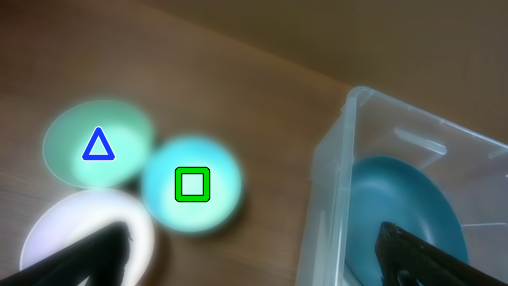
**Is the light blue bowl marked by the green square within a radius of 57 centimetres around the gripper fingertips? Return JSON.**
{"result": true}

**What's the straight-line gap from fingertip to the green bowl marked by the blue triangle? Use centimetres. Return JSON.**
{"result_cm": 34.0}

